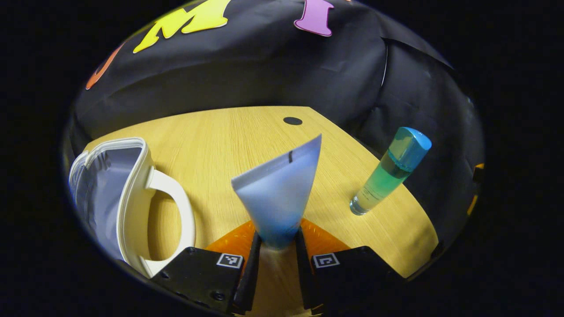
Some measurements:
Check: the wooden table seen at 229,145 nearer than 11 cm to camera?
No.
So how far away from us is the surface at 339,225 in this picture?
14.3 cm.
camera to the surface at 205,101 distance pls
36.0 cm.
How far are the wooden table seen at 229,145 and the surface at 289,136 from each other?
12.4 cm.
How far is the surface at 270,245 from me, looking through this camera?
10.7 cm.
